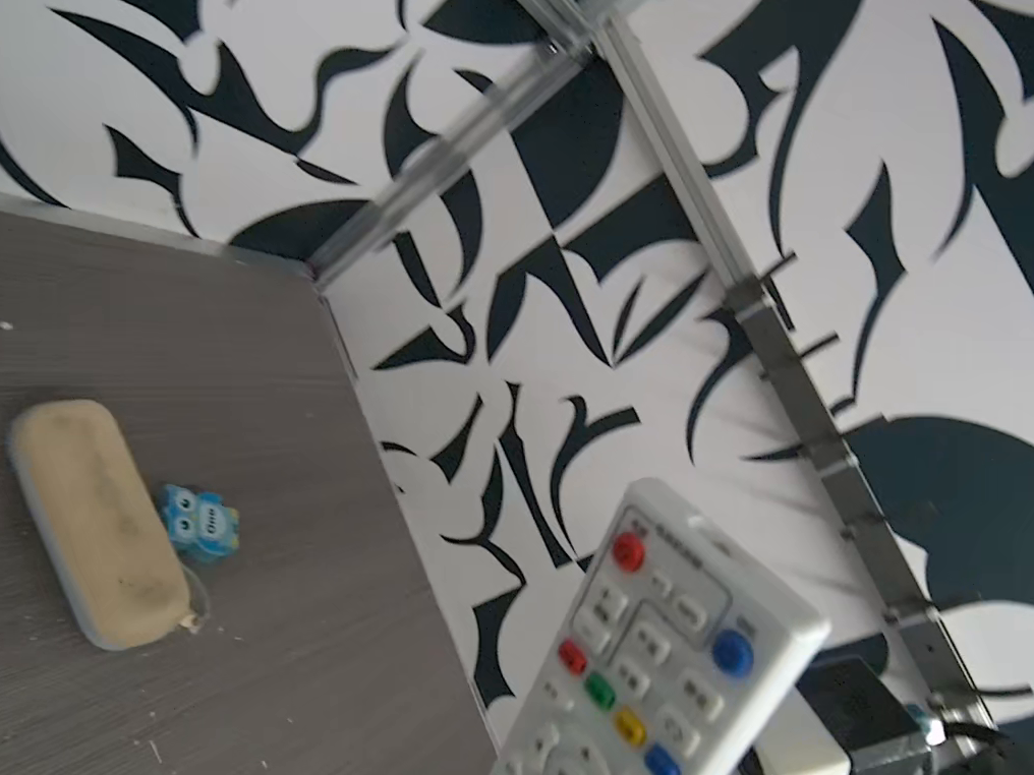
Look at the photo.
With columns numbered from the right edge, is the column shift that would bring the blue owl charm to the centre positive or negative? negative
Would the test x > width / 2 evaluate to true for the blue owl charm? no
